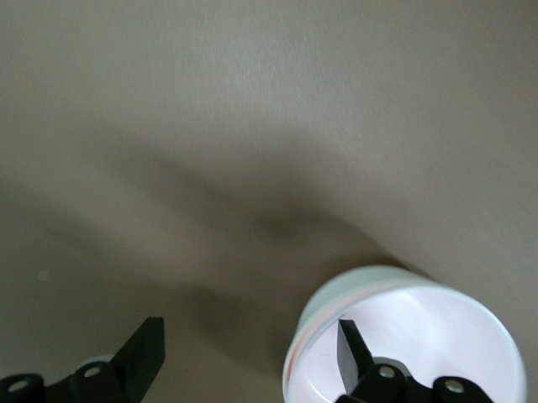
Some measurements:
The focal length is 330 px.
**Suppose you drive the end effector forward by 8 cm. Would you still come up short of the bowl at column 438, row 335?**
No

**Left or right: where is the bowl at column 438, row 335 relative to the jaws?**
Right

